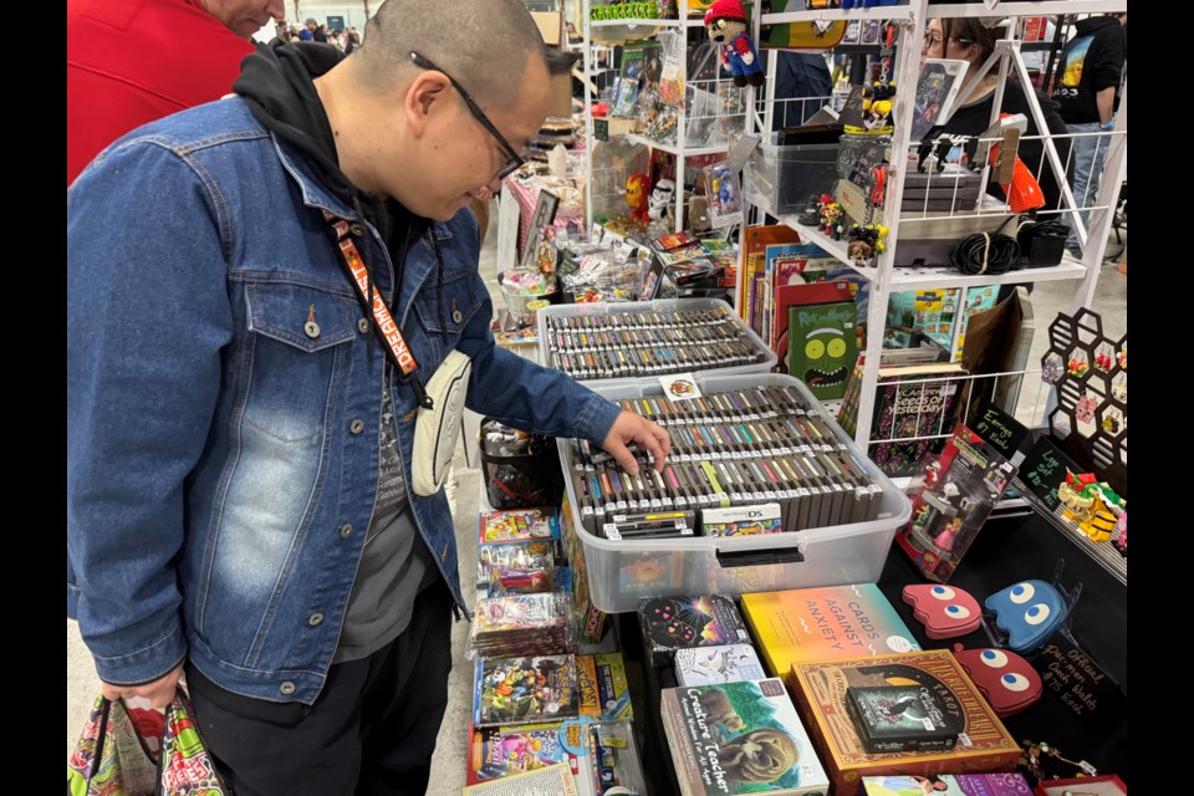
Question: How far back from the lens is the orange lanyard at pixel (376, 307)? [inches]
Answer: Maybe 34.5 in.

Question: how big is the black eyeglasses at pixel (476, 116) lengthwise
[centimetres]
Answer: around 15.3 cm

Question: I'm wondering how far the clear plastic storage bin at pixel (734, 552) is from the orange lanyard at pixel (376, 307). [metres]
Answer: Roughly 0.562 m in a straight line.

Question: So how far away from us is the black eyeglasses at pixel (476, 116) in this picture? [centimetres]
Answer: About 80.8 cm.

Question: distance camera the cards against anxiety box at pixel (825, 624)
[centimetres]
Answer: Maybe 106.9 cm.

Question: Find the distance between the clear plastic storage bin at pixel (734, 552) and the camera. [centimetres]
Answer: About 113.1 cm from the camera.

